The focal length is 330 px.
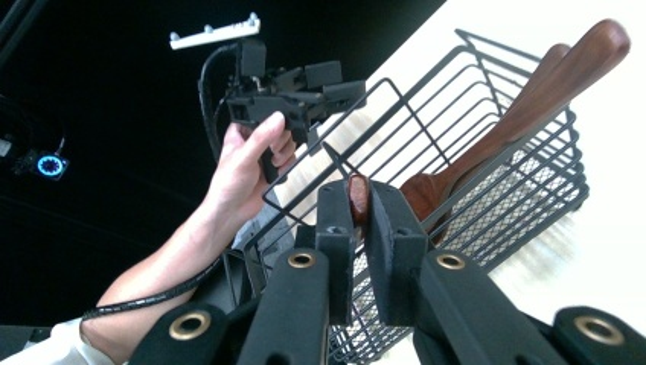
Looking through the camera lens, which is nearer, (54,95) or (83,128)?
(54,95)

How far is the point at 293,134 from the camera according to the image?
324 millimetres

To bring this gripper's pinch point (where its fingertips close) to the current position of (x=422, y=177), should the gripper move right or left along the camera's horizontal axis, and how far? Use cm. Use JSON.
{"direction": "right", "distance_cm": 5.9}

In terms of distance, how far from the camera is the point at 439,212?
0.162 m

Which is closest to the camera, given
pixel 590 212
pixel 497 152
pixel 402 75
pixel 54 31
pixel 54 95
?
pixel 497 152

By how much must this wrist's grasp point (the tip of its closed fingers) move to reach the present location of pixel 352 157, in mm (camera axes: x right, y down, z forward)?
(28, -37, 294)

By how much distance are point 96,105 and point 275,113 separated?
868 mm

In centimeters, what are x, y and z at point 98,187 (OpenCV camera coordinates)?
(-70.6, 1.8, 103.6)

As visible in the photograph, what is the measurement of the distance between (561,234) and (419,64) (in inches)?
10.08

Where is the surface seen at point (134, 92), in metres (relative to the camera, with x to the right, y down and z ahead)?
(-0.525, -0.253, 0.921)

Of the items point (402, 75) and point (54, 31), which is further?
point (54, 31)

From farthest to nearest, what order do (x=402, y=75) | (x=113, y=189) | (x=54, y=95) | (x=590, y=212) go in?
(x=113, y=189) → (x=54, y=95) → (x=402, y=75) → (x=590, y=212)

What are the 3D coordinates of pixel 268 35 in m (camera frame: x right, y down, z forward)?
(-0.150, -0.411, 0.924)

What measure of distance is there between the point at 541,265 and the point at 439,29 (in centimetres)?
31.0

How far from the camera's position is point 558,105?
0.424 feet

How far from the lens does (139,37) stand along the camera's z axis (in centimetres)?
82.9

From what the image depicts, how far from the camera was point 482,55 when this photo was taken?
19.7cm

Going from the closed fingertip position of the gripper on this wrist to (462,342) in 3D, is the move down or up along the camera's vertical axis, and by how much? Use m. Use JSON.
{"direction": "down", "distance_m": 0.018}

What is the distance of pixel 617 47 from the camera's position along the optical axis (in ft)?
0.337

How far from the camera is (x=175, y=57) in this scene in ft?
2.921

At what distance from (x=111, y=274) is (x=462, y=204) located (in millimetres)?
1161

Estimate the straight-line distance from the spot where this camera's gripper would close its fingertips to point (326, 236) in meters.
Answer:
0.038

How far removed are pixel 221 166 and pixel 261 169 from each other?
46 millimetres

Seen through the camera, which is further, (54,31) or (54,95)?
(54,95)

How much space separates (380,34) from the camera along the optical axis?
1.020 m

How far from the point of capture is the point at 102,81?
875 mm

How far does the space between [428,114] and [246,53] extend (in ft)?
0.661
